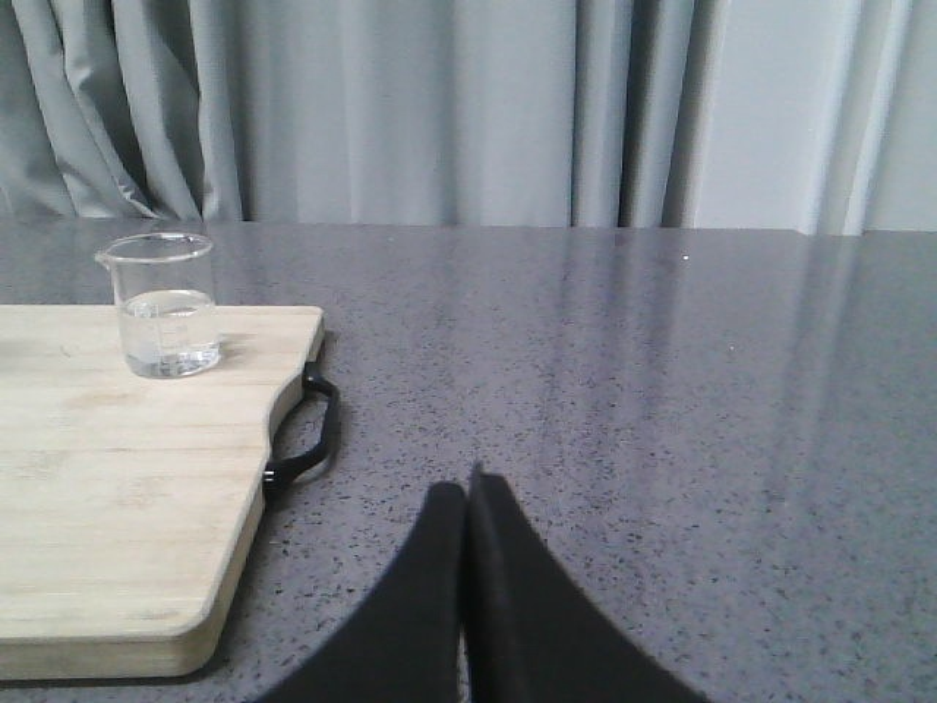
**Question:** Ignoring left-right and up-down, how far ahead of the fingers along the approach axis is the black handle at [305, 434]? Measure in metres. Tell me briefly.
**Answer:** About 0.208 meters, forward only.

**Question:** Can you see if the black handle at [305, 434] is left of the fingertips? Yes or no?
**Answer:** yes

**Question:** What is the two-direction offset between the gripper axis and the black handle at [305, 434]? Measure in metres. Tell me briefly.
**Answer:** You'd move 0.078 meters to the left and 0.094 meters down.

